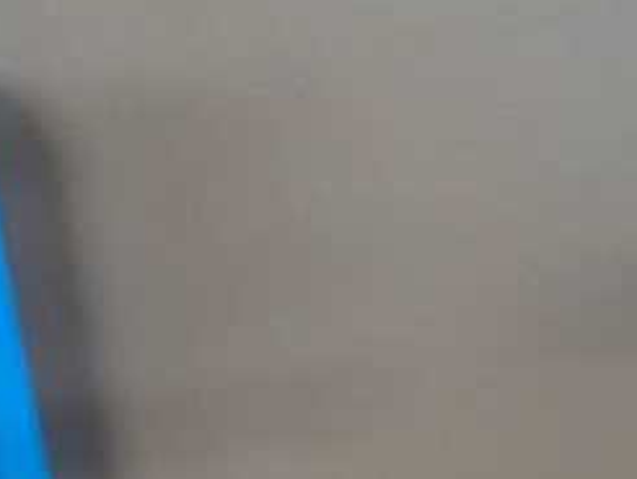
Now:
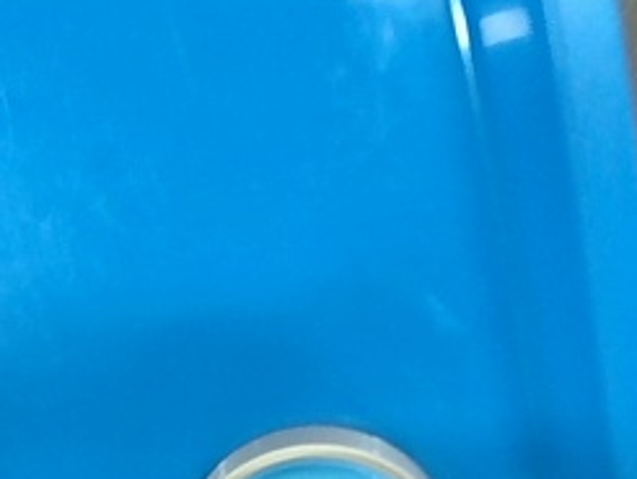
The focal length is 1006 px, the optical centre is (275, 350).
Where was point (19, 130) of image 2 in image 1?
out of view
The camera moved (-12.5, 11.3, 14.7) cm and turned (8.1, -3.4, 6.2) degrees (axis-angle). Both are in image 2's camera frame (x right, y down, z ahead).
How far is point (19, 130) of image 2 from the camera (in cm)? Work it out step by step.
Same point in image 1: out of view, so can't triangulate
Depth by eye: about 21.8 cm
